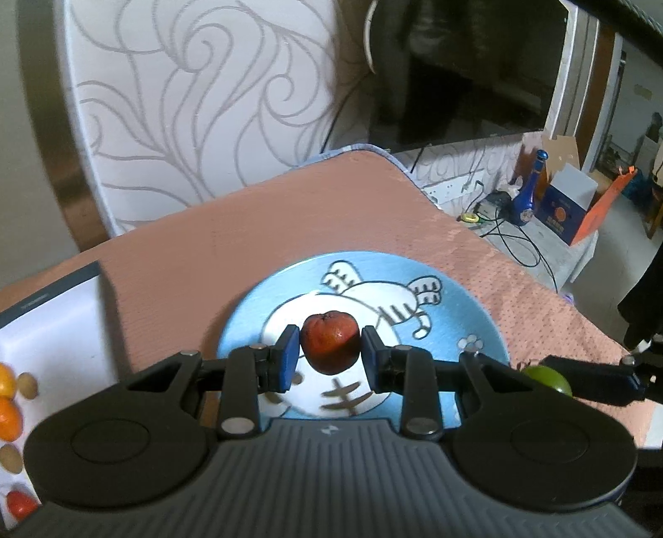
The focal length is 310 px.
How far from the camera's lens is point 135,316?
0.243 m

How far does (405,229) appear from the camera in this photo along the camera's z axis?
0.358 meters

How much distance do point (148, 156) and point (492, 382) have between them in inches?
19.16

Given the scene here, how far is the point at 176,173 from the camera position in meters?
0.431

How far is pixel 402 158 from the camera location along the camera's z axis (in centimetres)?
69.8

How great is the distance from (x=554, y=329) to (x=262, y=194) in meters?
0.384

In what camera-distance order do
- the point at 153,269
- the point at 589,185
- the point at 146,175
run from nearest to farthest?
the point at 153,269, the point at 146,175, the point at 589,185

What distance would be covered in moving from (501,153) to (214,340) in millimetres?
1164

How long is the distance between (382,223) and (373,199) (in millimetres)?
58

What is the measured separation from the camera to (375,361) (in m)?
0.110

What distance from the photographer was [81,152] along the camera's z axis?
283 mm

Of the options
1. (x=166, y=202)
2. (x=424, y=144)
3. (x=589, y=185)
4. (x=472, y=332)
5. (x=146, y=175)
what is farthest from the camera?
(x=589, y=185)

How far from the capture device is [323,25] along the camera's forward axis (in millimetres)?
399

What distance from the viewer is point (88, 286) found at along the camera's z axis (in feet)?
0.774

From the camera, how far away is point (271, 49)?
389mm

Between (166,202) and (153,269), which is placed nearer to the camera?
(153,269)

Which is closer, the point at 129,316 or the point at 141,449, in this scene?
the point at 141,449

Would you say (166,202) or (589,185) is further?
(589,185)

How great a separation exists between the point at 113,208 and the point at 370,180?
0.402 metres

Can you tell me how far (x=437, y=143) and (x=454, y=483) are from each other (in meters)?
0.690

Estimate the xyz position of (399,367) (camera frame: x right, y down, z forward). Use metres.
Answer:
(0.024, 0.035, 0.105)

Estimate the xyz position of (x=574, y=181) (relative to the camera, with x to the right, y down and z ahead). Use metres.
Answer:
(0.939, -0.329, 0.903)

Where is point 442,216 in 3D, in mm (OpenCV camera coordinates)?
(144, -68, 385)
